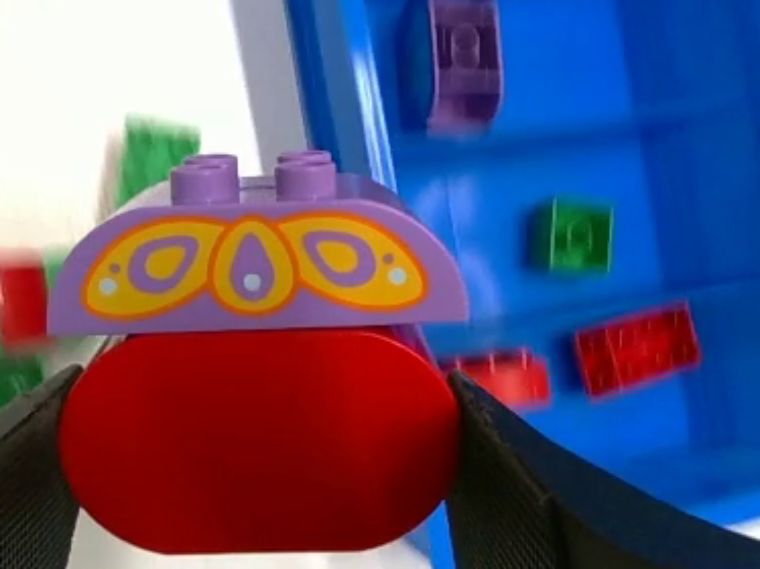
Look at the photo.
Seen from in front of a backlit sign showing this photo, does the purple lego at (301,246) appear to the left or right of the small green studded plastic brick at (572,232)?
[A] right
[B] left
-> B
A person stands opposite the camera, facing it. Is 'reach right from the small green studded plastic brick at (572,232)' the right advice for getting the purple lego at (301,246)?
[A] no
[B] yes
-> B
